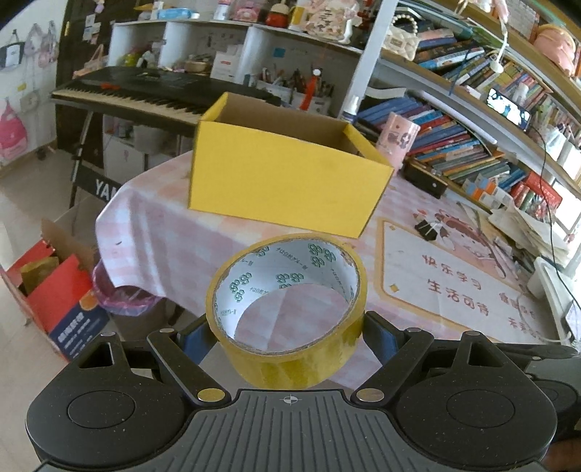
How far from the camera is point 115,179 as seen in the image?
1224 mm

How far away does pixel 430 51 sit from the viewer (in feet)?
1.863

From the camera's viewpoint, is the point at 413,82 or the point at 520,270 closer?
the point at 520,270

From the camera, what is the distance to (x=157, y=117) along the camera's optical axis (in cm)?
56.7

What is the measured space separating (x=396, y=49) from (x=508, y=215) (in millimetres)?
616

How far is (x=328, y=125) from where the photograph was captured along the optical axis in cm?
46.1

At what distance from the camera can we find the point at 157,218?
334 mm

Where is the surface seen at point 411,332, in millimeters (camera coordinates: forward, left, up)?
(99, -48, -33)

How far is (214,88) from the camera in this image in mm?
713

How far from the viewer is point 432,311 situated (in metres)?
0.311

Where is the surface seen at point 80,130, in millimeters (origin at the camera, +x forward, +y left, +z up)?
(1431, 1600, 905)

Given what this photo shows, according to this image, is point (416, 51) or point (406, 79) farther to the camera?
point (406, 79)

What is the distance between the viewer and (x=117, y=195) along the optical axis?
331 mm

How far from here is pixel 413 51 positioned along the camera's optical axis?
0.556 meters

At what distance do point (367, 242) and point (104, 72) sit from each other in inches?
49.29

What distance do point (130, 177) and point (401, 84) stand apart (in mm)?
1295

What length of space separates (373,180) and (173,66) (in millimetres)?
1090

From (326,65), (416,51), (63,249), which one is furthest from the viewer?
(326,65)

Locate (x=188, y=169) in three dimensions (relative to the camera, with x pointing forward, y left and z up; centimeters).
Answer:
(39.5, 16.4, 12.8)

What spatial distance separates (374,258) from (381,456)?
0.335m

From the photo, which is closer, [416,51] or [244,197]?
[244,197]

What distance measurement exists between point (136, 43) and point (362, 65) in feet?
3.810

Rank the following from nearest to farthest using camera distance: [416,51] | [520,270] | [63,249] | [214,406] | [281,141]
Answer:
[214,406] < [281,141] < [520,270] < [416,51] < [63,249]
